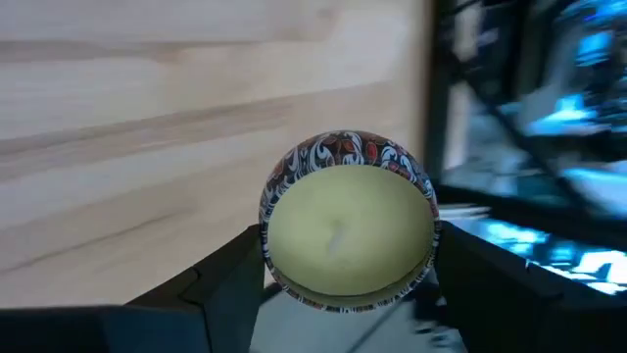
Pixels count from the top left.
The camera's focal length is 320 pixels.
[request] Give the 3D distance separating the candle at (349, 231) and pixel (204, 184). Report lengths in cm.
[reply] 17.8 cm.
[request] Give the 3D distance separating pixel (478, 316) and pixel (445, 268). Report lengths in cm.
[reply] 1.7 cm.
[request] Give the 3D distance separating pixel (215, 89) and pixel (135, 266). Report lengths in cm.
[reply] 14.2 cm.
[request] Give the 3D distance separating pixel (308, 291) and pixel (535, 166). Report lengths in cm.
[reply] 46.7 cm.
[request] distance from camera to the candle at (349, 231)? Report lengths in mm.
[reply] 106 mm.
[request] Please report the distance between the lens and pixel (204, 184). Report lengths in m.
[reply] 0.253 m.
